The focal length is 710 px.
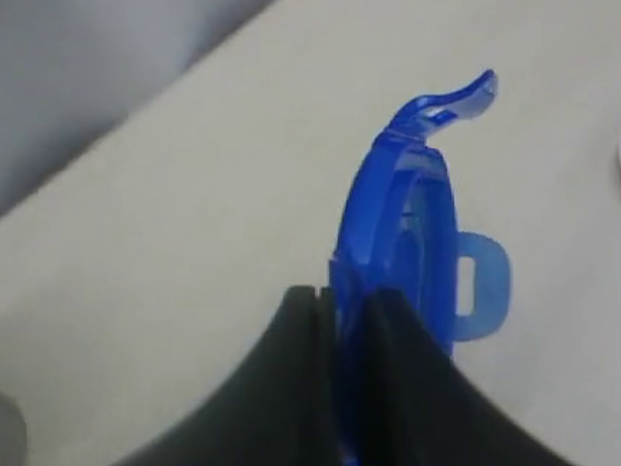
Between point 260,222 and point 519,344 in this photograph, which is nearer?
point 519,344

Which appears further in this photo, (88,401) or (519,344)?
(88,401)

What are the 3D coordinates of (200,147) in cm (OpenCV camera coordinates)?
(-6.7, -5.2, 43.2)

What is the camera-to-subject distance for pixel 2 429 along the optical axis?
1.158 feet

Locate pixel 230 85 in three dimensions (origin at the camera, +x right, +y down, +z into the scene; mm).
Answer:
(-51, -94, 449)

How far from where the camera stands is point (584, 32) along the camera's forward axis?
0.400m

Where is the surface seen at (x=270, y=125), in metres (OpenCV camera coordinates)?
(-0.024, -0.065, 0.426)

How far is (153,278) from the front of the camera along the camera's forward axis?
39.7cm

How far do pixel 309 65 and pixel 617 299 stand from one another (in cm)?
22.9

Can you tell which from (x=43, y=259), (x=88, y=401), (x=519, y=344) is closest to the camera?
(x=519, y=344)

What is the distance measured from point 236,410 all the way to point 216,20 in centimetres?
42.1

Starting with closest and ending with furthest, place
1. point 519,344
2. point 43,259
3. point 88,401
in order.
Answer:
point 519,344
point 88,401
point 43,259

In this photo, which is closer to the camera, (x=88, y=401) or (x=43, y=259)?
(x=88, y=401)

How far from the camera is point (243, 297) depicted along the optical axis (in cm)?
37.6

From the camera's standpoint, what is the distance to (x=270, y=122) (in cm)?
42.7

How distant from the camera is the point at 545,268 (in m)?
0.340

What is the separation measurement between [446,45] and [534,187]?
113 mm

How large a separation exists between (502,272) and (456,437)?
28.1 centimetres

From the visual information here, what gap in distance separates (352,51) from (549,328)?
21.1cm

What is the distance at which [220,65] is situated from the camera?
1.510 ft

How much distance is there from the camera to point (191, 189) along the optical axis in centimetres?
41.9

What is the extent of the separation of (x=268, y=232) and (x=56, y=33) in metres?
0.163

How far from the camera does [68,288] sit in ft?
1.339
